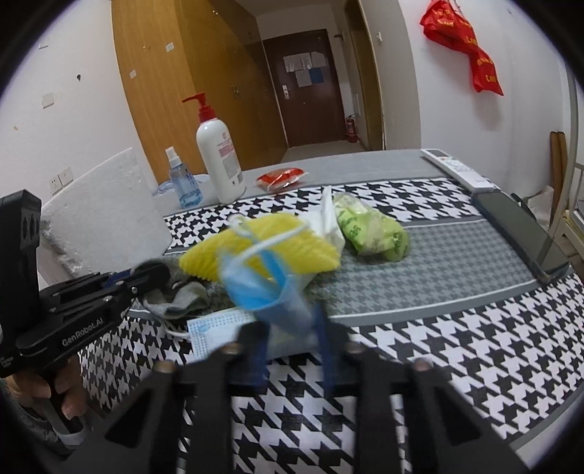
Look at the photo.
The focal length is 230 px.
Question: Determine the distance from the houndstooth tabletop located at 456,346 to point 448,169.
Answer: 30.9 centimeters

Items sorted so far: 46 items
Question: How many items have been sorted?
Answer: 46 items have been sorted.

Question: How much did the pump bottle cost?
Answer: Can't tell from a photo.

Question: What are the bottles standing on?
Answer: They are on a table with a black and white houndstooth pattern.

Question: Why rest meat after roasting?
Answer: Resting helps the meat keep its juices when it's cut.

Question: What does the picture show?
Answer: A cluttered table in a room, with crumpled cloth-like or plastic items, a pump bottle and a spray bottle on it, and a blurry dark gripper in front.

